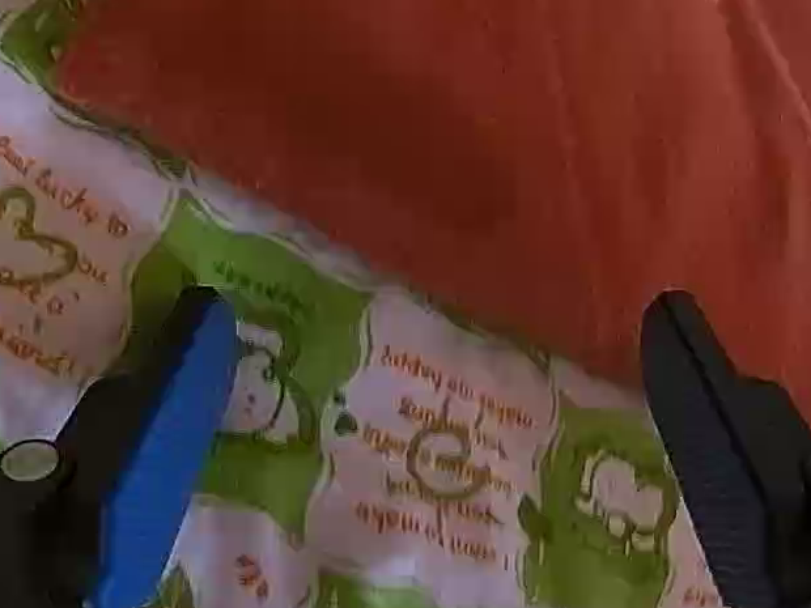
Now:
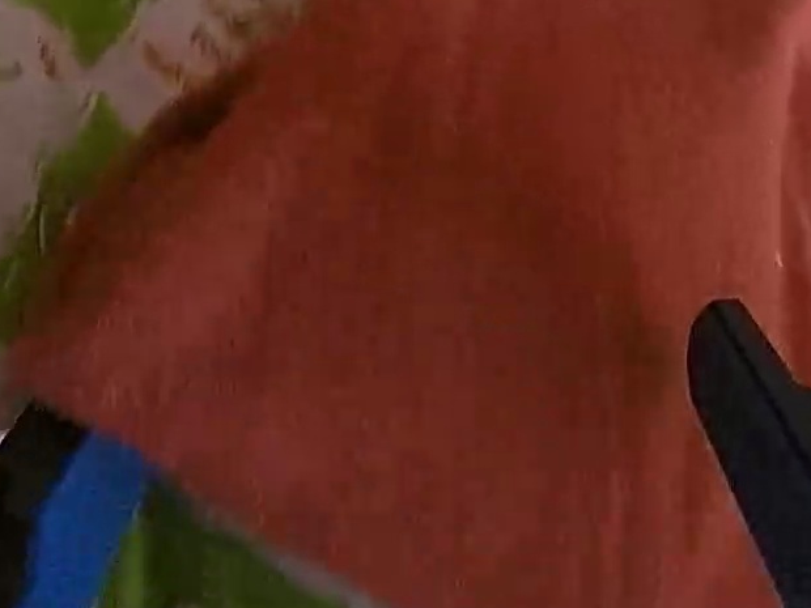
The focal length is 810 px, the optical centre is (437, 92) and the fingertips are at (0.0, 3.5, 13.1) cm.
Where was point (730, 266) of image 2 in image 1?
[669, 21]
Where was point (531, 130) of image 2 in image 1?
out of view
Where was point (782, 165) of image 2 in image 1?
out of view
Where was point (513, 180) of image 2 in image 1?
out of view
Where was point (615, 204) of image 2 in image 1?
out of view
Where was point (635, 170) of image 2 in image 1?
out of view
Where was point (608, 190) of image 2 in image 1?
out of view
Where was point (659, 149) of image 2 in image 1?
out of view
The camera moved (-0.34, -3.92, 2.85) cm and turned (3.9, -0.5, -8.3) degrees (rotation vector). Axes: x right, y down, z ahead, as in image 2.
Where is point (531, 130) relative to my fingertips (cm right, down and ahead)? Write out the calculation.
Match in image 1: out of view, so can't triangulate
Depth ≈ 13.9 cm
Right of the camera = (x - centre x) · depth / focal length = (531 - 437) · 13.9 / 810 = 1.6 cm
Down from the camera = (y - centre y) · depth / focal length = (130 - 92) · 13.9 / 810 = 0.7 cm
Offset = (right, down, depth) - fingertips = (1.6, 0.7, 13.9) - (0.0, 3.5, 13.1) = (1.6, -2.8, 0.8) cm
Is that point where the fingertips would close? no
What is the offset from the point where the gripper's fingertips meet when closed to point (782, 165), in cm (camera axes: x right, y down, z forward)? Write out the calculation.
Match in image 1: out of view, so can't triangulate
Depth ≈ 18.9 cm
Right of the camera ≈ 8.6 cm
Down from the camera ≈ 1.8 cm
Offset = (right, down, depth) - fingertips = (8.6, 1.8, 18.9) - (0.0, 3.5, 13.1) = (8.6, -1.7, 5.8) cm
Is that point where the fingertips would close? no
